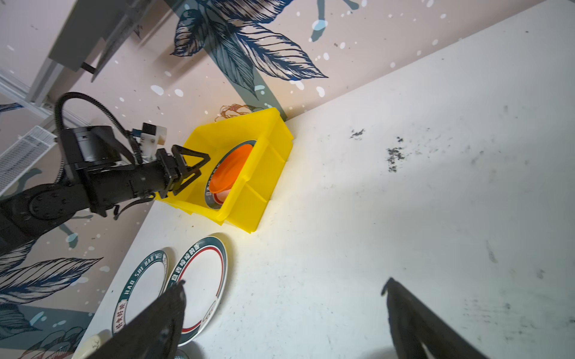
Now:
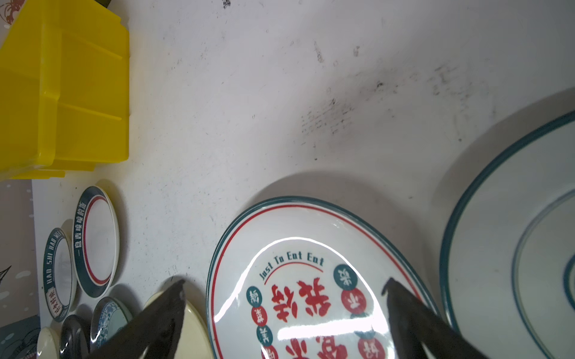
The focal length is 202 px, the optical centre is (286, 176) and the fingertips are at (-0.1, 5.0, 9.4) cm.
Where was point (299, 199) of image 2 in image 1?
out of view
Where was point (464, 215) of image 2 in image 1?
out of view
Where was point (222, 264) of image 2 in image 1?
out of view
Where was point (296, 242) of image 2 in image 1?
out of view
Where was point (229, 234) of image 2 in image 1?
out of view
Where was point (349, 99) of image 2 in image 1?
[531, 315]
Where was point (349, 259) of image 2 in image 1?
out of view
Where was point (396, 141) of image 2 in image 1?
out of view
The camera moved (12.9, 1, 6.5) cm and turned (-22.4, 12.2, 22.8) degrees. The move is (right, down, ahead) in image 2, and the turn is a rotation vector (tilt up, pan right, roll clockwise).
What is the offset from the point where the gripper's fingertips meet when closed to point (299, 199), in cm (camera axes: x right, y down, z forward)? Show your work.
Match in image 1: out of view, so can't triangulate
Estimated depth ≈ 15.9 cm
Right of the camera = (x - centre x) × depth / focal length = (299 - 286) × 15.9 / 202 = 1.0 cm
Down from the camera = (y - centre y) × depth / focal length = (199 - 176) × 15.9 / 202 = 1.8 cm
From the fingertips = (right, down, depth) - fingertips = (1.0, 1.8, 15.9) - (-0.1, 5.0, 9.4) = (1.1, -3.2, 6.5) cm
Between the fingers? no
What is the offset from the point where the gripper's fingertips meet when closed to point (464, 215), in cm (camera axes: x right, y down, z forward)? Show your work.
Match in image 1: out of view, so can't triangulate
Estimated depth ≈ 11.7 cm
Right of the camera ≈ 10.4 cm
Down from the camera ≈ 2.1 cm
From the fingertips = (right, down, depth) - fingertips = (10.4, 2.1, 11.7) - (-0.1, 5.0, 9.4) = (10.5, -2.9, 2.3) cm
Between the fingers? no
